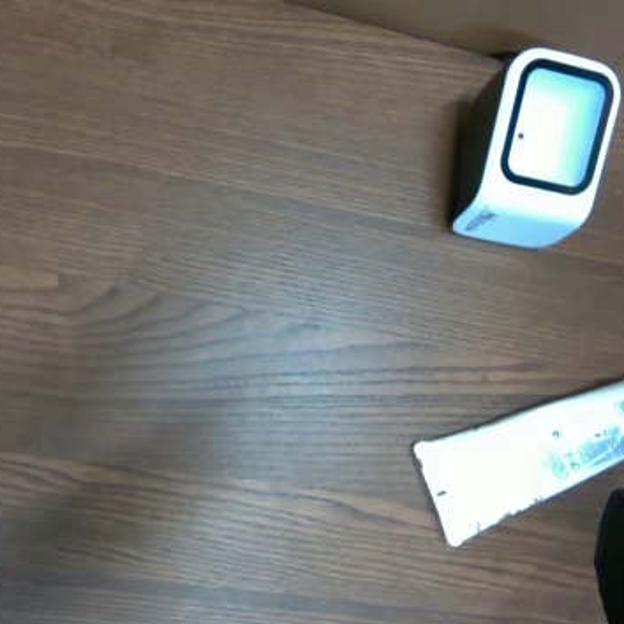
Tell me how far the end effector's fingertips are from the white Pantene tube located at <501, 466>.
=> 38.1 cm in a straight line.
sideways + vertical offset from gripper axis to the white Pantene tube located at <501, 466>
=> The gripper should go 16.1 cm to the right and 21.7 cm down.
